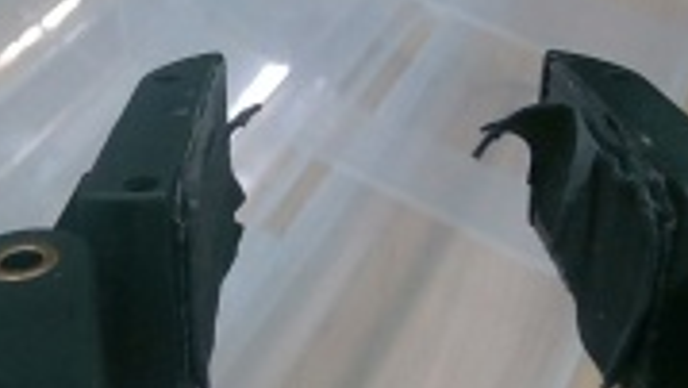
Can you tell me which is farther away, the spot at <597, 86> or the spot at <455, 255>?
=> The spot at <455, 255>
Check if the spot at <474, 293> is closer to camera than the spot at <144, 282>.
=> No
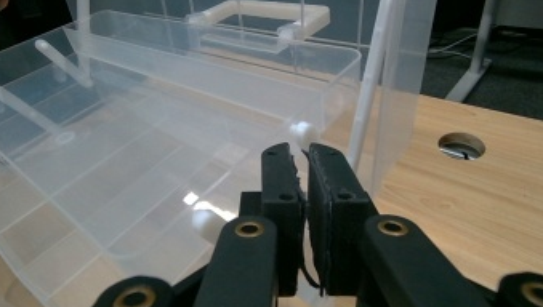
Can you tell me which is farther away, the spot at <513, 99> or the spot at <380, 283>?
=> The spot at <513, 99>
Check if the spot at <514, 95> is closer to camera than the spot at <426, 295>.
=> No
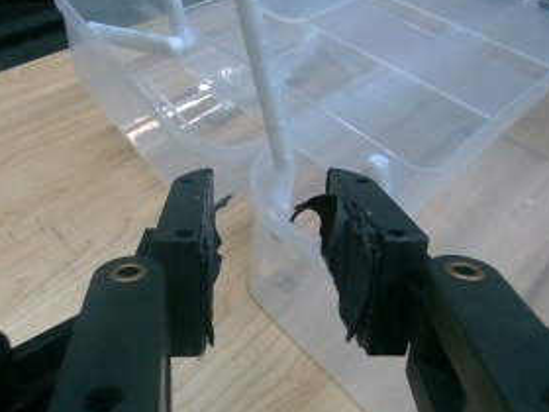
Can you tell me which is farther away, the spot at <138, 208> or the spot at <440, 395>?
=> The spot at <138, 208>
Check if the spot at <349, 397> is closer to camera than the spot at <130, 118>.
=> Yes
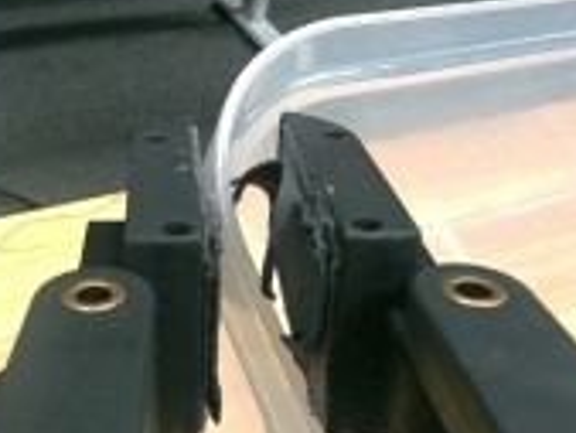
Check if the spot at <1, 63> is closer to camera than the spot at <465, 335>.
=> No
